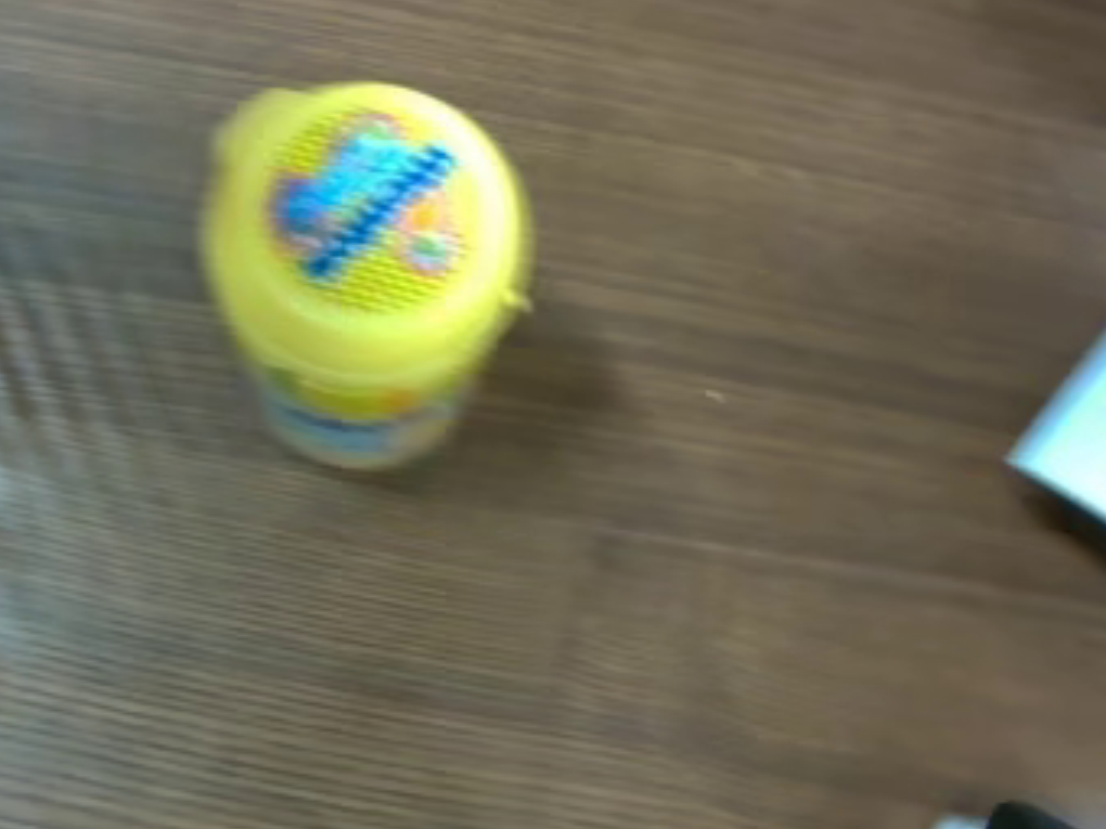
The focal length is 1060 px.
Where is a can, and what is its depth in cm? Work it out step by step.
Pixel: (362, 229)
Edges: (209, 276), (525, 276)
Apparent size = 525 - 209 = 316 px
True size: about 5.6 cm
Depth = focal length * true size / apparent size = 1060 * 5.6 / 316 = 18.8 cm
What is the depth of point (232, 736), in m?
0.25
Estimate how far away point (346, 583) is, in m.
0.26
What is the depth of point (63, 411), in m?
0.26
